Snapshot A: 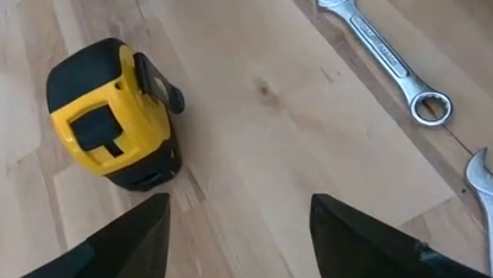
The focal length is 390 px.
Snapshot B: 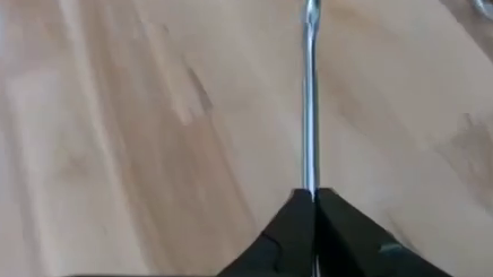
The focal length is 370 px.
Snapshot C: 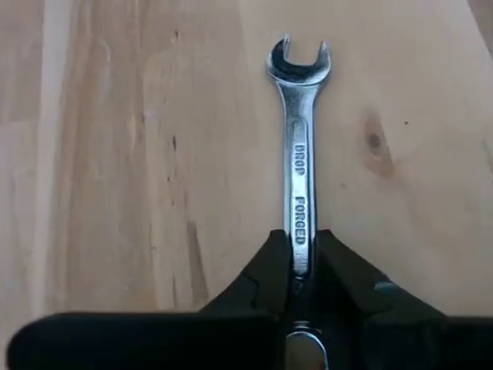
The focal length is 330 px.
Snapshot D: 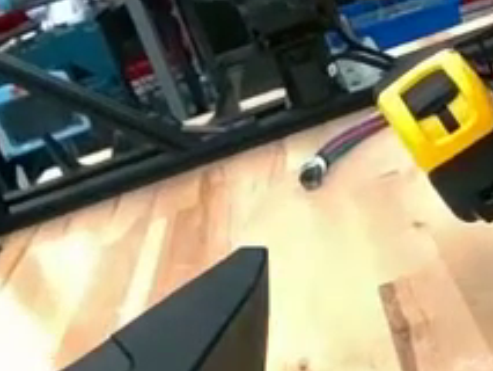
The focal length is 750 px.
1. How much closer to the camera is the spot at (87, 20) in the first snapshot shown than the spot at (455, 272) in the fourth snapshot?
0.088 m.
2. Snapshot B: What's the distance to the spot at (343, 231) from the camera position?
0.074 m.
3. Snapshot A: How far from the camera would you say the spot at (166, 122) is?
0.233 m.
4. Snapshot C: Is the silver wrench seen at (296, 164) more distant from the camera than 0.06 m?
Yes.
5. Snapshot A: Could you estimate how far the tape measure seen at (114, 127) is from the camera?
0.198 m.
